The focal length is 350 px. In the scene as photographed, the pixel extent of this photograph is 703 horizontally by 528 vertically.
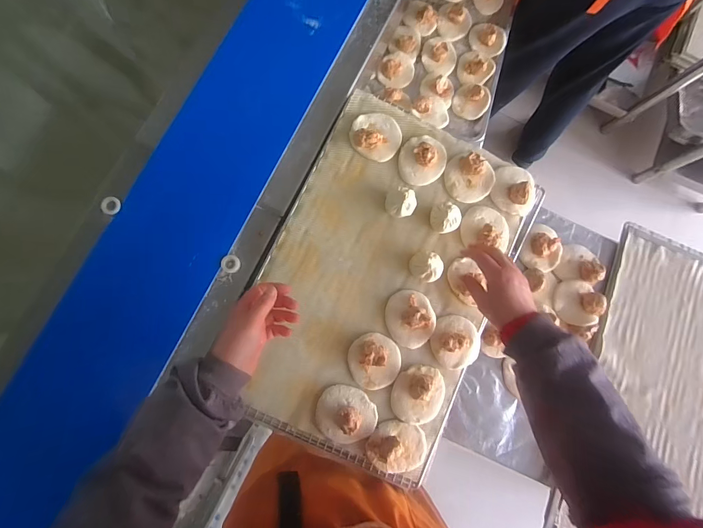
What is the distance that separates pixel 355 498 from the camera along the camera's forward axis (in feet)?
1.696

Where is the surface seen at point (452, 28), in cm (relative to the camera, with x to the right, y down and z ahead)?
(25.8, -59.9, 89.6)

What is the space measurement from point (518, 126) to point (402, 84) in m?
0.901

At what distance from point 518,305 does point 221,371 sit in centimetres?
38.7

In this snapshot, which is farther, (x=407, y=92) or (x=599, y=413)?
(x=407, y=92)

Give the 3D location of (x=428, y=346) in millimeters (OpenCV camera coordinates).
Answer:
(135, 144, 616)

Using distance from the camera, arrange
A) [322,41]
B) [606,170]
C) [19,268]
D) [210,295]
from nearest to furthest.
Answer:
[210,295]
[322,41]
[19,268]
[606,170]

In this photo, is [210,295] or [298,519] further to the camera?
[210,295]

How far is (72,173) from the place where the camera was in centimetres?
143.3

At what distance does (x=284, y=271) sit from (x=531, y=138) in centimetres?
125.4

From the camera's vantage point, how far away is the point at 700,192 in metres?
1.610

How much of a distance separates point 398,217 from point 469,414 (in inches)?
15.24

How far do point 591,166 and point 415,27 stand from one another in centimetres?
127.6

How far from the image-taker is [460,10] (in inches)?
34.73

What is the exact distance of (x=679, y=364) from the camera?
0.691 metres

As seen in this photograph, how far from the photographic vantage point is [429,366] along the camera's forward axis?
610 millimetres

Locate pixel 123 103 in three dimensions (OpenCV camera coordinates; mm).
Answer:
(-949, -664, 1470)

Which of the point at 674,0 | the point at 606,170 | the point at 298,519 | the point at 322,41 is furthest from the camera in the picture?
the point at 606,170

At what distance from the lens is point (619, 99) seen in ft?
5.200

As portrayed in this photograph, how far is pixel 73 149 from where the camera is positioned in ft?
4.568

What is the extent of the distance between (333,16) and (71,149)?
126.7cm

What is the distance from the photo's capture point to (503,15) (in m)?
0.924

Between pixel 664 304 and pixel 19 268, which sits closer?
pixel 664 304
